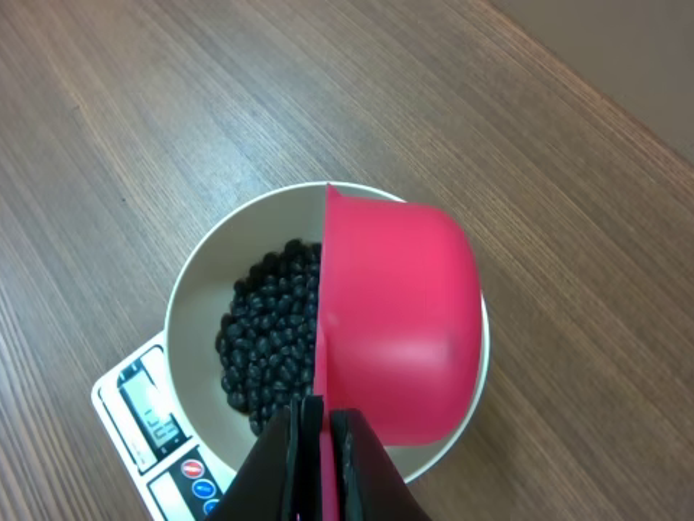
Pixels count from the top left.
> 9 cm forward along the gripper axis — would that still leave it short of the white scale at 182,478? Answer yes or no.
Yes.
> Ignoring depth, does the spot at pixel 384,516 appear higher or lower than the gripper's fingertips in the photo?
Lower.
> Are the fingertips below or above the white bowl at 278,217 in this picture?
Below.
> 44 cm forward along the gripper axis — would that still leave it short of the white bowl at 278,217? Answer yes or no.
No.
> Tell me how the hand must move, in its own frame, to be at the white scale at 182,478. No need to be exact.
Left 9 cm, down 18 cm and forward 14 cm.
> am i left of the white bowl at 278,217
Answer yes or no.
No.
